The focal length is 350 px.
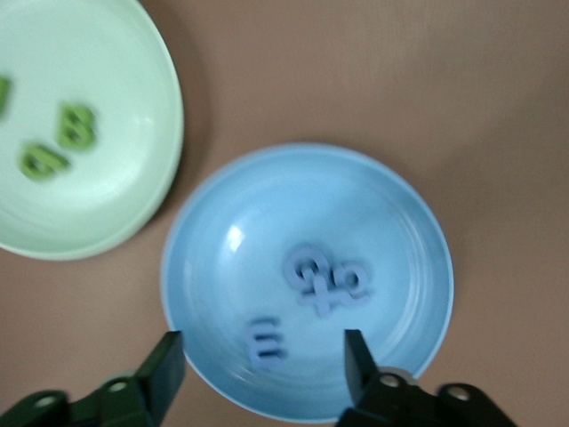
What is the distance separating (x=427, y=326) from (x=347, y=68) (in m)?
0.19

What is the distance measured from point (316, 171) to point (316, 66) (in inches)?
2.93

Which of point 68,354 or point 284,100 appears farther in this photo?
point 68,354

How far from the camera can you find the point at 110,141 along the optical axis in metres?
0.25

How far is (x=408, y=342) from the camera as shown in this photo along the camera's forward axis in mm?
246

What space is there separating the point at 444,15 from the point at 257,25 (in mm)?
127

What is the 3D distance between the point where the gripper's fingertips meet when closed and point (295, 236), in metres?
0.10

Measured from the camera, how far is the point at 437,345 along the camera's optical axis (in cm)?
22.5

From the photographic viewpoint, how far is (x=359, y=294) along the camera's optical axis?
0.25 meters

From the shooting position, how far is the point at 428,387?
27.5 centimetres

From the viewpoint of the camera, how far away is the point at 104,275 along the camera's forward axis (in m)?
0.28

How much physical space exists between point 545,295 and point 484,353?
0.06 metres

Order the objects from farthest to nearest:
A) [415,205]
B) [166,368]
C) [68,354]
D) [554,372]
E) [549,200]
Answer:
[68,354]
[554,372]
[549,200]
[415,205]
[166,368]

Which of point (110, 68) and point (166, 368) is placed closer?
point (166, 368)

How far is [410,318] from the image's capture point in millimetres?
246

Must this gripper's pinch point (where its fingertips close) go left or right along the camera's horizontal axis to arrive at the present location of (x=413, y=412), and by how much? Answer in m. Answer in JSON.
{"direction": "right", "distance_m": 0.049}

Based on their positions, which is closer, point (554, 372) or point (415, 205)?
point (415, 205)

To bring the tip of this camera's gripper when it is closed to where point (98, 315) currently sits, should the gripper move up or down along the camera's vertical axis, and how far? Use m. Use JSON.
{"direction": "down", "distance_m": 0.023}

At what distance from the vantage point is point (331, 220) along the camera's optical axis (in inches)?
9.68

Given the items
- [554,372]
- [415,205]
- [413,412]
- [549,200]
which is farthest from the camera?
[554,372]

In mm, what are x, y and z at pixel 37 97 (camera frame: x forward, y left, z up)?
(249, 182, 86)

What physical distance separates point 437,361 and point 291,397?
0.391 feet

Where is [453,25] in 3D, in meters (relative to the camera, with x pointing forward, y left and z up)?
(0.230, -0.113, 0.128)

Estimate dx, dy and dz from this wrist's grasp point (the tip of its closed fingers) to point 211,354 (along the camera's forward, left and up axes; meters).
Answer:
(0.087, 0.044, -0.042)

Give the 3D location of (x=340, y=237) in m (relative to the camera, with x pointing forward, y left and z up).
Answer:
(0.248, -0.039, -0.016)

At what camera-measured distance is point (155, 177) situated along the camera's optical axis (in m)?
0.24

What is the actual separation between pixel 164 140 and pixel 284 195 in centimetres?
9.1
